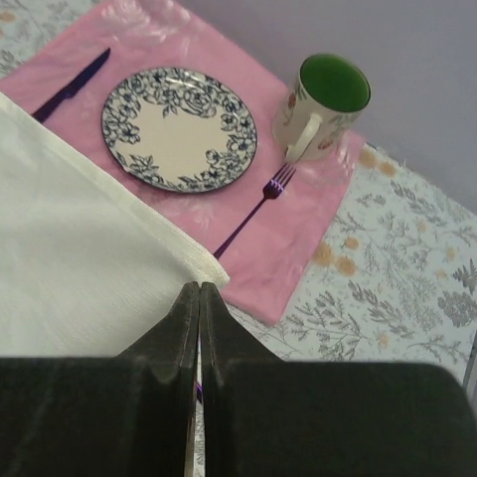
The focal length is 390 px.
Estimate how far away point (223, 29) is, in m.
0.660
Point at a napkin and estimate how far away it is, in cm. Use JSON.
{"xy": [149, 34], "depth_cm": 61.6}
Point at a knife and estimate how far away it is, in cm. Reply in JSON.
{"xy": [80, 79], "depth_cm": 55.6}
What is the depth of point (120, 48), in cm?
59.8
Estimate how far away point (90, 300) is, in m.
0.197
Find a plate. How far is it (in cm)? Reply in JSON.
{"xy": [178, 129], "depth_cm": 55.3}
